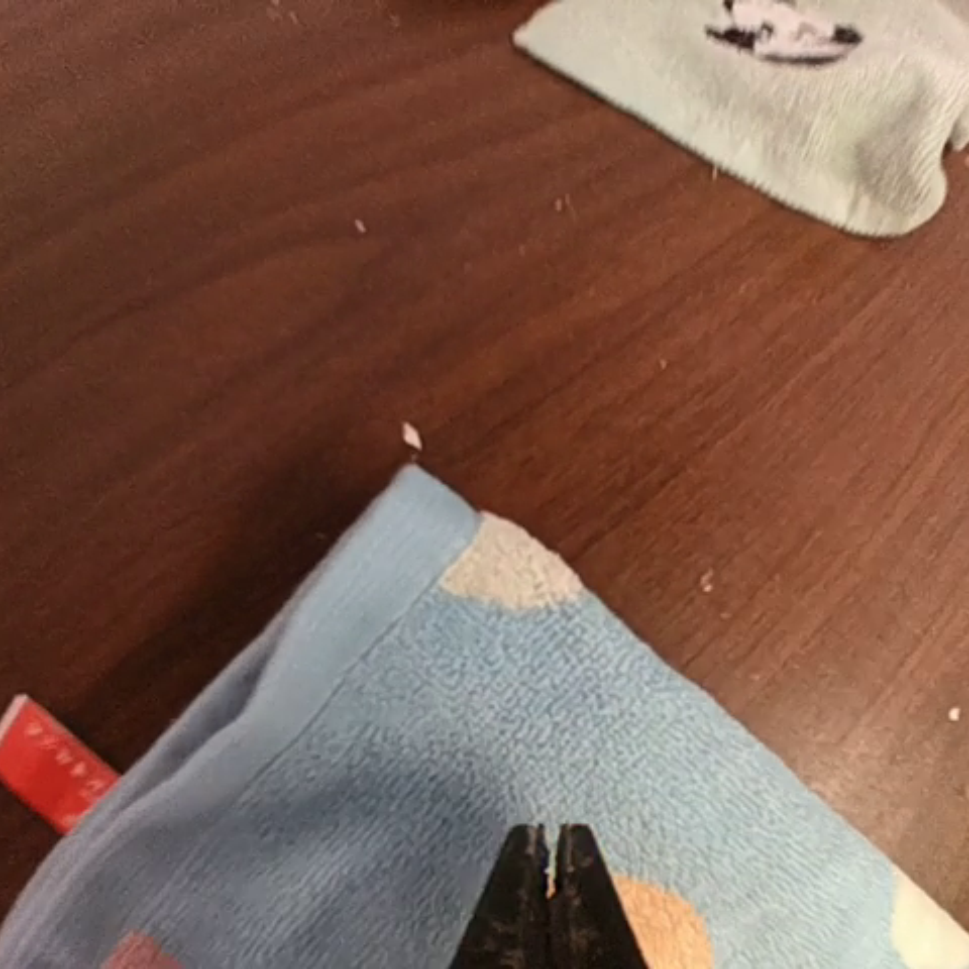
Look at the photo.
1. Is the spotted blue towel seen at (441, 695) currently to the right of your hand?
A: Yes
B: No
B
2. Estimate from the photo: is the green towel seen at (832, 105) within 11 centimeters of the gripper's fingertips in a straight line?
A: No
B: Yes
A
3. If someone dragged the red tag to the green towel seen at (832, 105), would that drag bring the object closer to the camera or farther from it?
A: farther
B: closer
A
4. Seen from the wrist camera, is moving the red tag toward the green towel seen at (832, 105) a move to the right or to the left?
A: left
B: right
B
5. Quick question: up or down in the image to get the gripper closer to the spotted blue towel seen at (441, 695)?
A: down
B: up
B
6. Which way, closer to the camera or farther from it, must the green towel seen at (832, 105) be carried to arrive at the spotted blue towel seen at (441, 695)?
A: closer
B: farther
A
